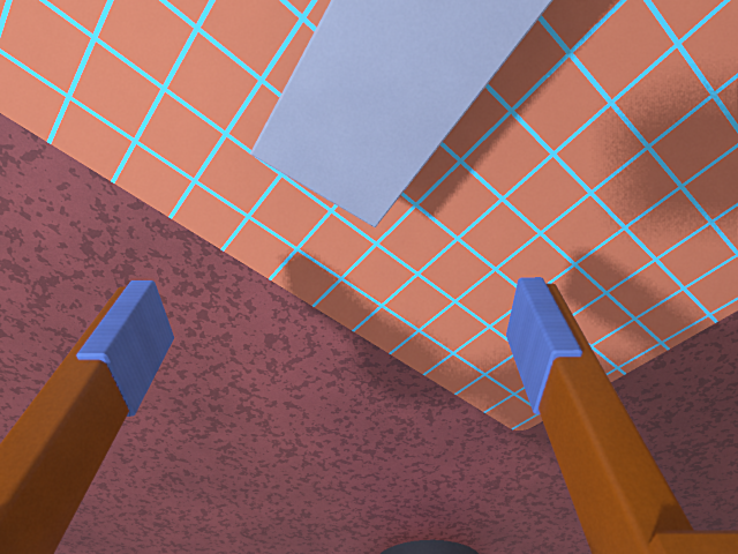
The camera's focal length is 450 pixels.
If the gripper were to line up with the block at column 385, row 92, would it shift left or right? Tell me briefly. Looks like right.
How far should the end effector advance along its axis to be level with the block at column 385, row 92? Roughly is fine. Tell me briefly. Looks like 2 centimetres.
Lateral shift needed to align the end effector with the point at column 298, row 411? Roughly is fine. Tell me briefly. It comes to 3 centimetres to the left.
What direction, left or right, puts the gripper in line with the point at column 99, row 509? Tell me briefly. The answer is left.
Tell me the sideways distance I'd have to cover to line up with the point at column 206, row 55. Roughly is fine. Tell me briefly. Just about 4 centimetres to the left.
